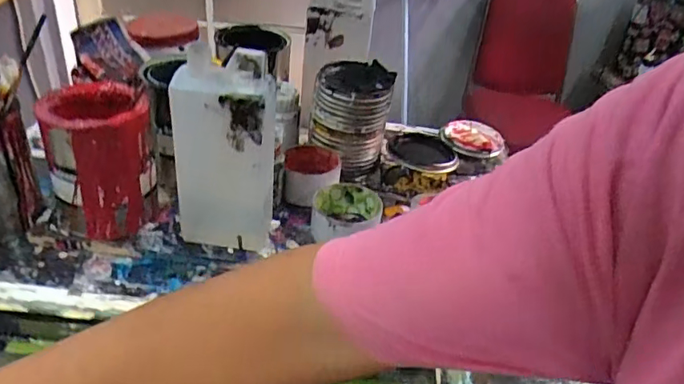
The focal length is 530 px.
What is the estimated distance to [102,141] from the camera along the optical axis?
53.2 centimetres

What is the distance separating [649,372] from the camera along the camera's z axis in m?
0.228

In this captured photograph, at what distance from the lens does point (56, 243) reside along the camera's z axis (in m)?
0.593

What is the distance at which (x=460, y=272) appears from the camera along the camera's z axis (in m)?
0.257

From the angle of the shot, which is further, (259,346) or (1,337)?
(1,337)

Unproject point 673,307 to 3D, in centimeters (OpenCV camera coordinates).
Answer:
(13.3, 4.6, 21.2)

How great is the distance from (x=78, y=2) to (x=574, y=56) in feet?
7.050

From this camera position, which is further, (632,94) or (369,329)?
(369,329)

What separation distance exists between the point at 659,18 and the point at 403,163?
1.792 meters

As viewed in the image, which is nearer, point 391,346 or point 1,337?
point 391,346

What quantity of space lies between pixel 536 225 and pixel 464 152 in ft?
2.074

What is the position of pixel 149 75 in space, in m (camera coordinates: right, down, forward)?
(-0.231, -0.140, 0.634)

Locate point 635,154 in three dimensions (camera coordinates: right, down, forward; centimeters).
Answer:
(11.6, -1.5, 20.9)

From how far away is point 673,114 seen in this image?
20.3cm

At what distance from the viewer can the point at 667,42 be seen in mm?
1804

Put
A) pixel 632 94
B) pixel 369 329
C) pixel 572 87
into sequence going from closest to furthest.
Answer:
1. pixel 632 94
2. pixel 369 329
3. pixel 572 87

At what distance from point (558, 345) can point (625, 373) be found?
0.126 feet

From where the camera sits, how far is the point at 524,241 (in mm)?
243

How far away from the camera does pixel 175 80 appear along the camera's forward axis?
1.656 ft

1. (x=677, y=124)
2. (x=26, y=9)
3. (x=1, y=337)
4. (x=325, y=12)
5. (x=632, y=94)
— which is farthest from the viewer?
(x=26, y=9)

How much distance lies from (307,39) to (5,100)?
0.399 metres

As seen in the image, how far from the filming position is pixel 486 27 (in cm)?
226.8

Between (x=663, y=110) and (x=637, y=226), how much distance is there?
47mm
